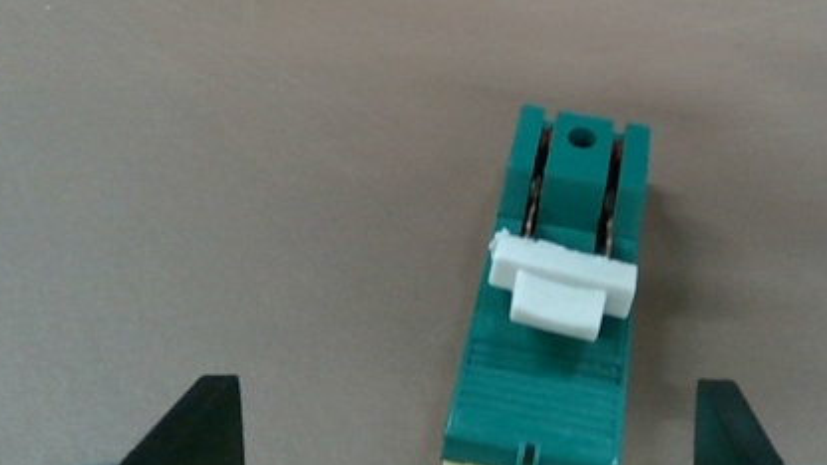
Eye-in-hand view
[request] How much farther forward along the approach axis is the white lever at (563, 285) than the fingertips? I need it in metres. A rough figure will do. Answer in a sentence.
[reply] The fingertips would come level with the white lever at (563, 285) after a forward move of 0.03 m.
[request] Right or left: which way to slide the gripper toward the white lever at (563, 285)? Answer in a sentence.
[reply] To line up with the white lever at (563, 285), the gripper must shift right.
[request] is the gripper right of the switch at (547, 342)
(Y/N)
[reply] N
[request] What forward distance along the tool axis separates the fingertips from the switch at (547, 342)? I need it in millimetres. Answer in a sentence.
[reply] The along-axis distance from the fingertips to the switch at (547, 342) works out to 40 mm.
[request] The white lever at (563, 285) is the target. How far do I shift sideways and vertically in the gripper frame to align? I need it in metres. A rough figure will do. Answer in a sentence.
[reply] Aligning the claw with the white lever at (563, 285) in the end effector's frame takes 0.02 m to the right and 0.02 m up.
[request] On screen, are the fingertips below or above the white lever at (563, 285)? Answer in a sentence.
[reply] The fingertips appear below the white lever at (563, 285) in the image.
